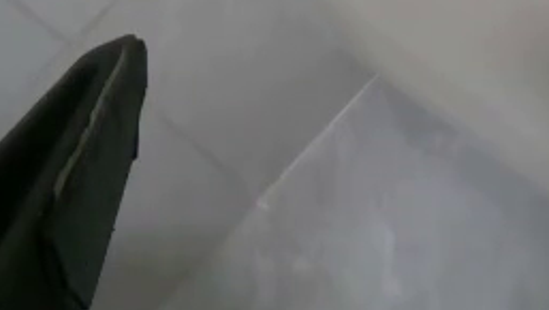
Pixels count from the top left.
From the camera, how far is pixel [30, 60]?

~66.6 cm

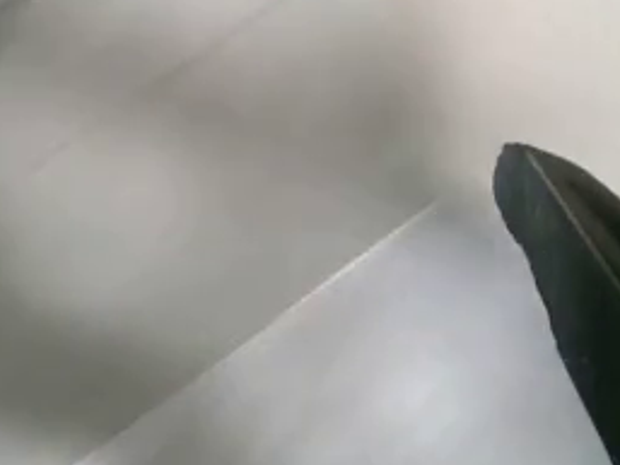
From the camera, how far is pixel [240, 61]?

~77.3 cm

